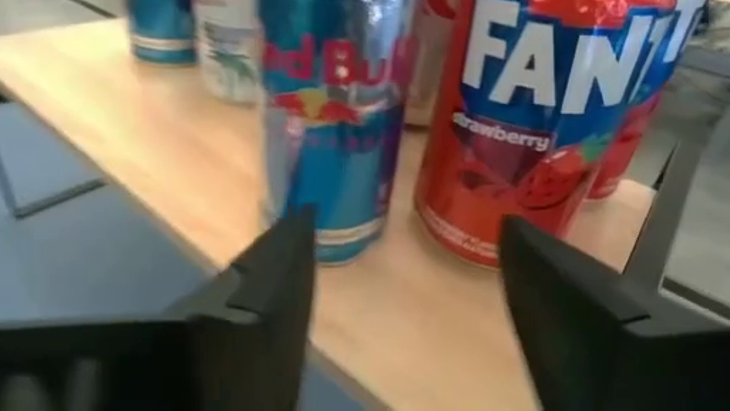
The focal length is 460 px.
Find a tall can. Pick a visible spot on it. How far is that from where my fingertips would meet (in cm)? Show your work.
Where the fingertips would meet: at (416, 236), depth ≈ 10.9 cm
Tall can: at (558, 31), depth ≈ 13.2 cm
Forward = object depth - fingertip depth = 13.2 - 10.9 = 2.3 cm
Right of the fingertips ≈ 4.4 cm
Down from the fingertips ≈ -5.5 cm
Distance = √(forward² + right² + down²) = √(2.3² + 4.4² + (-5.5)²) = 7.4 cm
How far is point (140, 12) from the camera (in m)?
0.29
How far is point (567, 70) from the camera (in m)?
0.14
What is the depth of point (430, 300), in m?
0.17
